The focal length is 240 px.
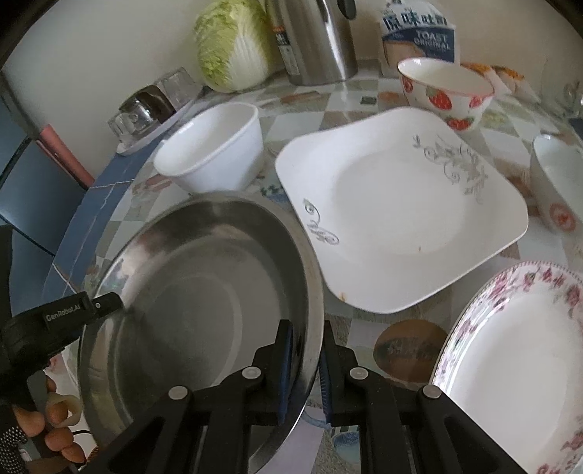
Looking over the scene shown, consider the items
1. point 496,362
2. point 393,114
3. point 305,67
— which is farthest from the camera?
point 305,67

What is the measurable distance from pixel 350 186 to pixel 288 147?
64 millimetres

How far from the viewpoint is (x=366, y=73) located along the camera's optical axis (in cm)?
33.6

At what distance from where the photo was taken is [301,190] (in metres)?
0.185

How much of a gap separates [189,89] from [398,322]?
0.644m

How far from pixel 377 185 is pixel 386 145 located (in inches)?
2.03

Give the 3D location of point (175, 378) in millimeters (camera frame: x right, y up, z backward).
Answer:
(-92, -106, -145)

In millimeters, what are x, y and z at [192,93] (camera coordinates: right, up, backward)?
(-248, 366, -489)

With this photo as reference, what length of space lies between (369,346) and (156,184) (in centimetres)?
33.9

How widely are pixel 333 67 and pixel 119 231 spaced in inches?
16.22

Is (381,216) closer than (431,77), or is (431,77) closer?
(381,216)

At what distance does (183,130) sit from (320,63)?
0.240 meters

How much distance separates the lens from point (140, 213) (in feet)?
0.934

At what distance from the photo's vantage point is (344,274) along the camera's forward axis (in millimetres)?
135

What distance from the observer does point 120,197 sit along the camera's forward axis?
34.1cm

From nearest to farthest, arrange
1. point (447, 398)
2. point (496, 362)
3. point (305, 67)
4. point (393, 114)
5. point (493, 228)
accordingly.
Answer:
point (447, 398)
point (496, 362)
point (493, 228)
point (393, 114)
point (305, 67)

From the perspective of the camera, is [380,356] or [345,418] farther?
[380,356]

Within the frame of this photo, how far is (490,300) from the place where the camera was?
103mm

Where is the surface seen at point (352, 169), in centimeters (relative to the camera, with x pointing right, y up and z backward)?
(5.3, 6.0, -20.3)

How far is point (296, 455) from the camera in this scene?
0.102m

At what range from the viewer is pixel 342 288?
0.411 ft

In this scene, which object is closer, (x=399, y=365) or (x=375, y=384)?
(x=375, y=384)

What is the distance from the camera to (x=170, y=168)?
0.732 feet
